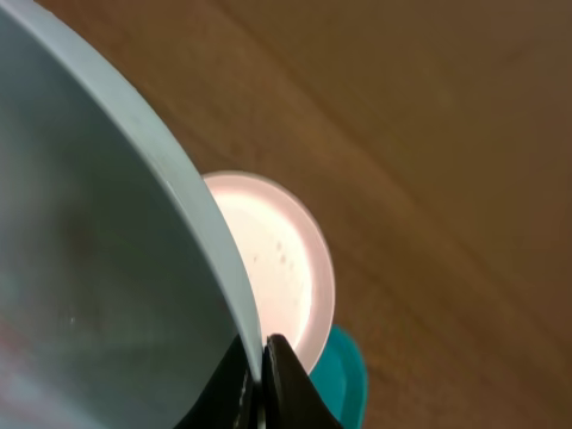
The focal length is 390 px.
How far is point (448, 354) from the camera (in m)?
0.474
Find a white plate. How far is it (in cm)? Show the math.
Pixel: (279, 238)
Endpoints: (252, 175), (318, 357)
Apparent size = sqrt((318 - 252)**2 + (357 - 175)**2) = 194 px
Real size ~ 16.0 cm
Distance = focal length * real size / apparent size = 390 * 16.0 / 194 = 32.2 cm
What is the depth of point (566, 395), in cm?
61.9
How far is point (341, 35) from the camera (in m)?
0.420
